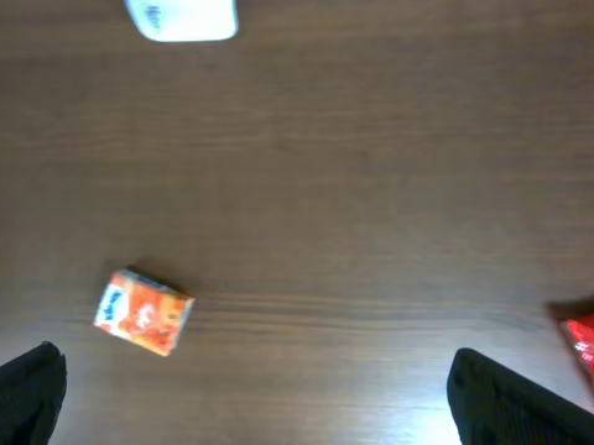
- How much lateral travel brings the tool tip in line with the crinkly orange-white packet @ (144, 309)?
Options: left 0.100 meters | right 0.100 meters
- left 0.100 meters
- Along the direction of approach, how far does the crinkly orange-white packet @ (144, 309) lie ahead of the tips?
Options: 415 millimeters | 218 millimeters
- 218 millimeters
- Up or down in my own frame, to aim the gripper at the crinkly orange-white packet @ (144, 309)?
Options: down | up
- down
